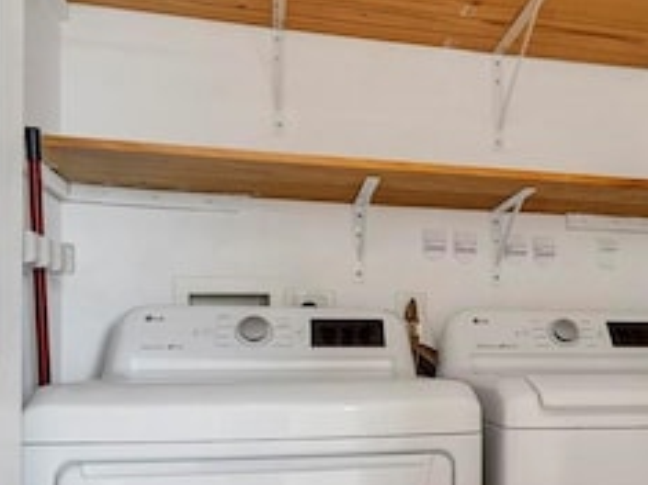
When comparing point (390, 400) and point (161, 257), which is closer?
point (390, 400)

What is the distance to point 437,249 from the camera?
2.16 m

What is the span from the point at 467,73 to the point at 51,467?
1.57 metres

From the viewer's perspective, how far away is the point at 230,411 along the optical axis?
119cm

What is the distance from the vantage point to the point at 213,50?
7.22ft

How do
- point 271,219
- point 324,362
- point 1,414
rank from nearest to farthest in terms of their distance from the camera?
point 1,414
point 324,362
point 271,219

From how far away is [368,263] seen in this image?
2.14m

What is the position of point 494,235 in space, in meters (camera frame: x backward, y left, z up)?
(-2.17, -0.49, 0.02)

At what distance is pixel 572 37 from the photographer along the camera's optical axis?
212 cm

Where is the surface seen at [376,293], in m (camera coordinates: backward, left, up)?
(-2.13, -0.15, -0.15)

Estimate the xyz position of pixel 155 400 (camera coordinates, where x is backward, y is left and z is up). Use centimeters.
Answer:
(-120, 24, -24)

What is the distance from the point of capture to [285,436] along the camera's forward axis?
3.89 ft

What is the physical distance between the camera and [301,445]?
46.7 inches

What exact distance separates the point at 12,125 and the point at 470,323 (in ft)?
3.72

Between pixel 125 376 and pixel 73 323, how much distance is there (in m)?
0.35

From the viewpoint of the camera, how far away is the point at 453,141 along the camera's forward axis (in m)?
2.22

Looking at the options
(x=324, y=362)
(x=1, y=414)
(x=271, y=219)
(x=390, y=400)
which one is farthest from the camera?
(x=271, y=219)

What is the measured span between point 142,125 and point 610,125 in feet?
4.29

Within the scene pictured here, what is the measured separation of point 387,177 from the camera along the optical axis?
184 centimetres

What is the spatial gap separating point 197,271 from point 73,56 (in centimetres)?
60

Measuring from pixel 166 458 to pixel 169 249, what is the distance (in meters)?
0.99

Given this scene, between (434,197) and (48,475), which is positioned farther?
(434,197)
